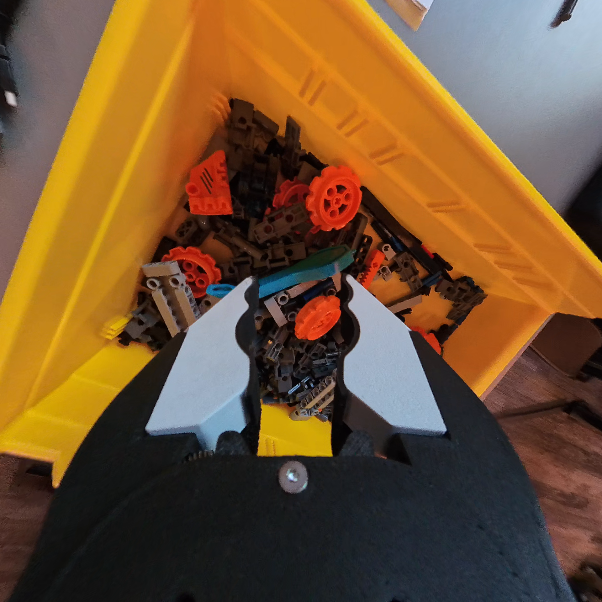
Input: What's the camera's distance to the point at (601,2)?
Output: Roughly 0.182 m.
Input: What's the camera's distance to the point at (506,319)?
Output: Roughly 0.216 m.
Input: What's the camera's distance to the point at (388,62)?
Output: Roughly 0.085 m.
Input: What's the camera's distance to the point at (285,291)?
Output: Roughly 0.169 m.
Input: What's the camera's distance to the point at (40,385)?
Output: Roughly 0.120 m.
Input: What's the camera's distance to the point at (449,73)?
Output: Roughly 0.179 m.
